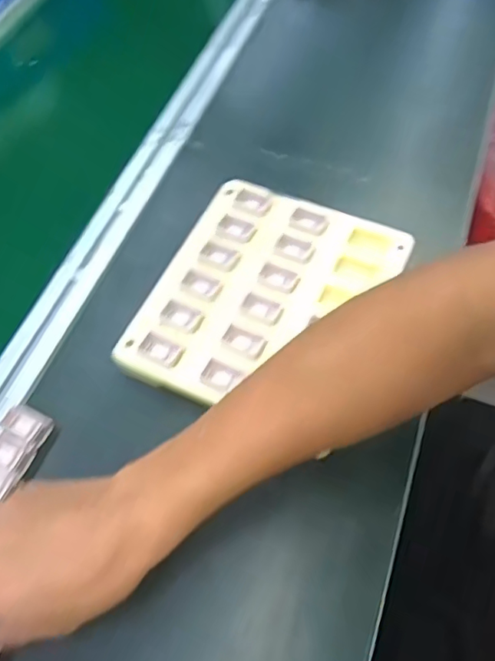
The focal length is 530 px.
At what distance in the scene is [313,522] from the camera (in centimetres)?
40.3

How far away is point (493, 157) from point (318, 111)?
0.946ft

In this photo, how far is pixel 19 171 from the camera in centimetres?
100.2

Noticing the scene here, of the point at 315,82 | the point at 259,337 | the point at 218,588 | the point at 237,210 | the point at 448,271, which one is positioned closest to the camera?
the point at 448,271

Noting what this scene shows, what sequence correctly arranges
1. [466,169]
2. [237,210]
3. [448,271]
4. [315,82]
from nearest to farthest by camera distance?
[448,271], [237,210], [315,82], [466,169]

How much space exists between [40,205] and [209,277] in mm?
747

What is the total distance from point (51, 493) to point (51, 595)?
53 mm

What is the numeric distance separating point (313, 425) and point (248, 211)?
0.789 feet

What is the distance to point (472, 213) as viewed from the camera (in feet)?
2.597

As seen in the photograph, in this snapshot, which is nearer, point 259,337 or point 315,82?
point 259,337

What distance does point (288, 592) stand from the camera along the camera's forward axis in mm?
378

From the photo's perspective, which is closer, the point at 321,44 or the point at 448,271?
the point at 448,271

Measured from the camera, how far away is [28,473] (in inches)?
15.78

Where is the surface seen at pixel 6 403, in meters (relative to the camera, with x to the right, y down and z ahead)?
(-0.187, 0.056, 0.421)

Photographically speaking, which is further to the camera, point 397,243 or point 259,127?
point 259,127

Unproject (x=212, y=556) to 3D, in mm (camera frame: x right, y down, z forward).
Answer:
(-24, 155, 376)

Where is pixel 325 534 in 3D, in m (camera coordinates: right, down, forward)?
(0.058, 0.151, 0.401)

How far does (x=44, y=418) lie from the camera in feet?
1.350

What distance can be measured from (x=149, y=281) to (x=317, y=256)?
5.99 inches

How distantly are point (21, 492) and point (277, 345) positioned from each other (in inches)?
7.64

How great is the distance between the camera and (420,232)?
31.42 inches

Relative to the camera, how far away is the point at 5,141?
37.99 inches

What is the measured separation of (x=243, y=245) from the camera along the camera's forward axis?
17.65 inches
